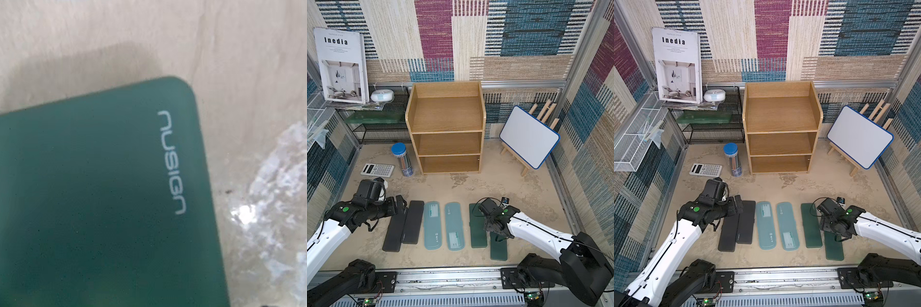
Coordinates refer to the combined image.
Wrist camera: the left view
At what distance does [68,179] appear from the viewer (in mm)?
89

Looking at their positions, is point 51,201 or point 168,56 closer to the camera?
point 51,201

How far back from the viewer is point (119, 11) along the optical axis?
106mm

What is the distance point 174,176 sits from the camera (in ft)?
0.30

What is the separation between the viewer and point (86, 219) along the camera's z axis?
0.297 ft

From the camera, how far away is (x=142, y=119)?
89 millimetres

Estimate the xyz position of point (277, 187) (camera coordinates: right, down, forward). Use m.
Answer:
(0.044, 0.011, 0.122)

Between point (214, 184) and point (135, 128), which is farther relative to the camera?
point (214, 184)

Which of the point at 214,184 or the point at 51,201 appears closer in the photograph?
the point at 51,201

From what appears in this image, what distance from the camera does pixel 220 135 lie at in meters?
0.12

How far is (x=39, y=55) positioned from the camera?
10.6 cm

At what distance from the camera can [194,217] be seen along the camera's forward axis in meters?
0.09

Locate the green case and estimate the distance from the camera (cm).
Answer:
[85, 183], 8.9 cm

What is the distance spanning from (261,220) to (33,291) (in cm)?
8.1

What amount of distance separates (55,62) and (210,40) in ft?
0.17

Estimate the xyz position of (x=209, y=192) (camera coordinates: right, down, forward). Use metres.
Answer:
(0.016, 0.010, 0.095)
